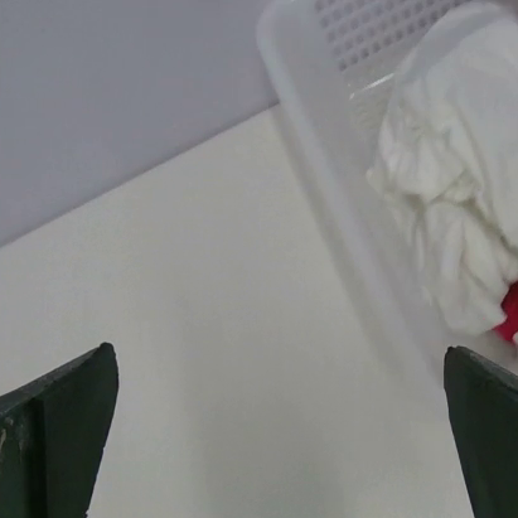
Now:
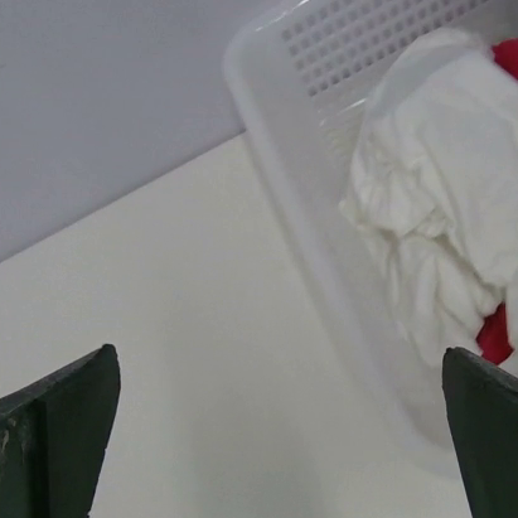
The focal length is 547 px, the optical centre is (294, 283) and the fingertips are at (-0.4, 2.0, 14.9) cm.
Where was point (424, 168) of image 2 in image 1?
[454, 131]
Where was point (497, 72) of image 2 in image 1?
out of view
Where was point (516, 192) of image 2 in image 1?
out of view
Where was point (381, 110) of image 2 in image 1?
[411, 76]
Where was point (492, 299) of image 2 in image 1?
out of view
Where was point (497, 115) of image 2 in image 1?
out of view
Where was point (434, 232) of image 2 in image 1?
[461, 197]
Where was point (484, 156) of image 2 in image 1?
[514, 119]
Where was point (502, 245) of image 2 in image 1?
out of view
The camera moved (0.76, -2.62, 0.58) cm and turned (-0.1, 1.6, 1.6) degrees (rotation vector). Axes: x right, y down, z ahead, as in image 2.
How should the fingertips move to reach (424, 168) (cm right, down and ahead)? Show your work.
In image 1: (454, 131)
Lens distortion: small
With the camera's turn undone = (454, 131) rotated by (0.1, -1.6, -1.6) degrees = (433, 127)
Shift in y = 127 - 168 = -41 px
Pixels from centre = 127 - 283 = -156 px
Depth = (focal length * move down - pixels from centre * move ahead) / shift = (547 * (-2.62) - (-156) * 0.58) / (-41) = (-1433.14 - (-90.48)) / (-41) = -1342.66 / (-41) = 32.7 cm
Right of the camera = (x - centre x) * depth / focal length = (424 - 294) * 32.7 / 547 = 7.8 cm
Down from the camera = (y - centre y) * depth / focal length = (168 - 283) * 32.7 / 547 = -6.9 cm
From the fingertips = (right, down, depth) - fingertips = (7.8, -6.9, 32.7) - (-0.4, 2.0, 14.9) = (8.2, -8.9, 17.8) cm
Between the fingers? no
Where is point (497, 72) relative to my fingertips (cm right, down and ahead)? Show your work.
In image 1: out of view, so can't triangulate
Estimated depth: about 32.2 cm
Right of the camera: about 12.1 cm
Down from the camera: about -12.5 cm
From the fingertips = (right, down, depth) - fingertips = (12.1, -12.5, 32.2) - (-0.4, 2.0, 14.9) = (12.5, -14.5, 17.3) cm
Between the fingers? no
